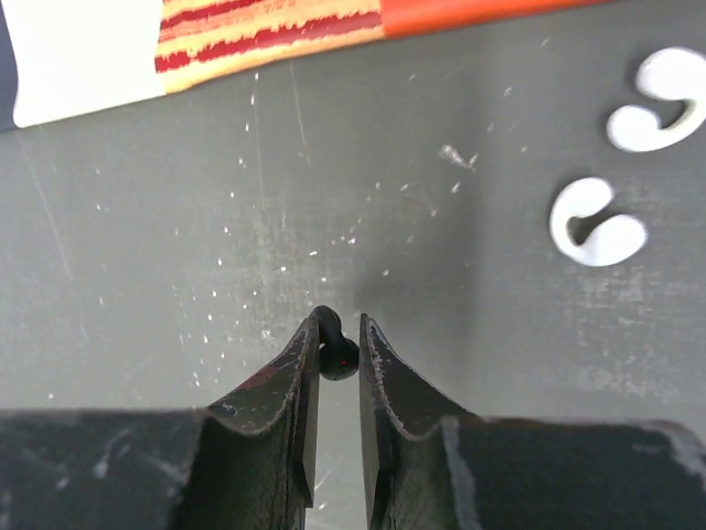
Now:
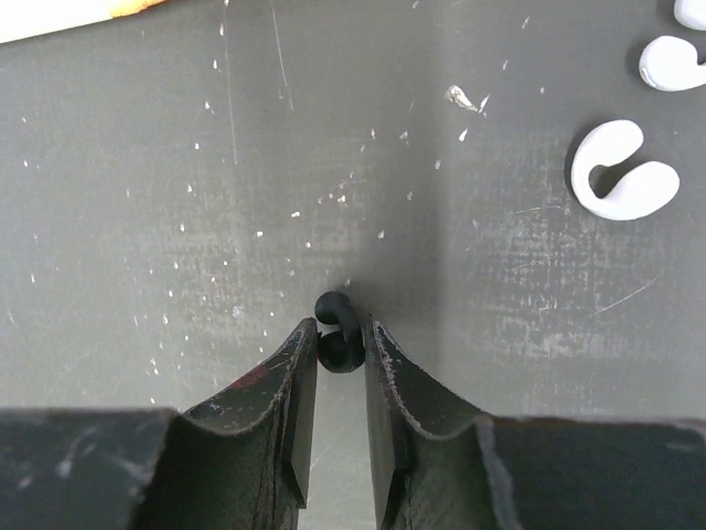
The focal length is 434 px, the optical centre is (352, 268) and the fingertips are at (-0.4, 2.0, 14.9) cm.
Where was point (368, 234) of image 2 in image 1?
[375, 272]
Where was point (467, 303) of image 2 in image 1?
[461, 336]
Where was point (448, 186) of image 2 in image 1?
[443, 231]
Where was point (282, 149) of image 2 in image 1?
[302, 198]
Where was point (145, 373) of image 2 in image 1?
[188, 384]
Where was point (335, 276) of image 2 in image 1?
[346, 307]
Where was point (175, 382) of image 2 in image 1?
[213, 393]
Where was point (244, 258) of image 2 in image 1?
[270, 289]
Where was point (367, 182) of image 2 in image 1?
[373, 227]
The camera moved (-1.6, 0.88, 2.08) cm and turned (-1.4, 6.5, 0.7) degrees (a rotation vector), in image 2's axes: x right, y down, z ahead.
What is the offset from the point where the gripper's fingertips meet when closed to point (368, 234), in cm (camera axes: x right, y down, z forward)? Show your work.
Same point in image 1: (375, 272)
Lens distortion: small
Without the rotation = (375, 272) rotated by (1.4, -6.5, -0.7) degrees = (326, 261)
Disparity in x = 326 − 368 = -42 px
Pixels from centre = 326 − 352 = -26 px
Depth = (focal length × move right − pixels from centre × move ahead) ÷ disparity = (434 × (-1.6) − (-26) × 2.08) ÷ (-42) = (-694.4 − (-54.08)) ÷ (-42) = -640.32 ÷ (-42) = 15.2 cm
Right of the camera = (x − centre x) × depth ÷ focal length = (368 − 352) × 15.2 ÷ 434 = 0.6 cm
Down from the camera = (y − centre y) × depth ÷ focal length = (234 − 268) × 15.2 ÷ 434 = -1.2 cm
Offset = (right, down, depth) − fingertips = (0.6, -1.2, 15.2) − (-0.4, 2.0, 14.9) = (1.0, -3.2, 0.3) cm
If I closed now, would that point be between the fingertips? no
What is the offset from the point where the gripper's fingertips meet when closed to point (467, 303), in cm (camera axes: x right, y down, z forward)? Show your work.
Same point in image 1: (461, 336)
Lens distortion: small
Without the rotation = (461, 336) rotated by (1.4, -6.5, -0.7) degrees = (410, 323)
Disparity in x = 410 − 467 = -57 px
Pixels from centre = 410 − 352 = 58 px
Depth = (focal length × move right − pixels from centre × move ahead) ÷ disparity = (434 × (-1.6) − 58 × 2.08) ÷ (-57) = (-694.4 − 120.64) ÷ (-57) = -815.04 ÷ (-57) = 14.3 cm
Right of the camera = (x − centre x) × depth ÷ focal length = (467 − 352) × 14.3 ÷ 434 = 3.8 cm
Down from the camera = (y − centre y) × depth ÷ focal length = (303 − 268) × 14.3 ÷ 434 = 1.2 cm
Offset = (right, down, depth) − fingertips = (3.8, 1.2, 14.3) − (-0.4, 2.0, 14.9) = (4.2, -0.8, -0.6) cm
If I closed now, would that point be between the fingertips? maybe
